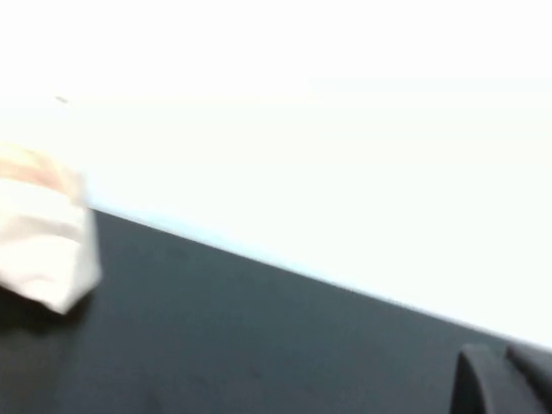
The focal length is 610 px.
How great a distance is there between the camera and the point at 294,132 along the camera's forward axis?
1.948ft

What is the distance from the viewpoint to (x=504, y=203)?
58.6 cm

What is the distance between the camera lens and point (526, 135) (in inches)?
21.83

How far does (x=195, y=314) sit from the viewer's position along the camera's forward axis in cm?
51.5

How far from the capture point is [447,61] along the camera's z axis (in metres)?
0.540

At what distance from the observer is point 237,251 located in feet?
2.083

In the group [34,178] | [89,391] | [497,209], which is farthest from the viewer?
[497,209]

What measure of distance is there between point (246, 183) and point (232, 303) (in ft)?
0.452

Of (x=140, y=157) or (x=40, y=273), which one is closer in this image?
(x=40, y=273)

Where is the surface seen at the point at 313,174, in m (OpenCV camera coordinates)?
(0.037, -0.032, 0.608)

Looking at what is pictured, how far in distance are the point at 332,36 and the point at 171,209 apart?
244 millimetres

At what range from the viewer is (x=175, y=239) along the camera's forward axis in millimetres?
613

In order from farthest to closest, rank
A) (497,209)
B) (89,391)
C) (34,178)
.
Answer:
1. (497,209)
2. (34,178)
3. (89,391)

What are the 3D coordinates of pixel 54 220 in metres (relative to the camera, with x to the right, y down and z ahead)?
(-0.166, 0.010, 0.454)

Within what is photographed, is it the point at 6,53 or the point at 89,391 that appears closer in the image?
the point at 89,391

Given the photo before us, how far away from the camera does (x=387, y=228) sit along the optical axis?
24.31 inches

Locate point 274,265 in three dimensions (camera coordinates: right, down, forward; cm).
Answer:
(-0.1, 6.1, 62.7)

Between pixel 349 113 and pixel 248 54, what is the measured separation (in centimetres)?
10.8

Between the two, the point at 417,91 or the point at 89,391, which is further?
the point at 417,91

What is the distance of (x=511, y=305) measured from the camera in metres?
0.631

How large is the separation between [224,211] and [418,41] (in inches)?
9.92

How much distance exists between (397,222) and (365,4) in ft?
0.687

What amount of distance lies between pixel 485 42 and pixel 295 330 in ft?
0.963
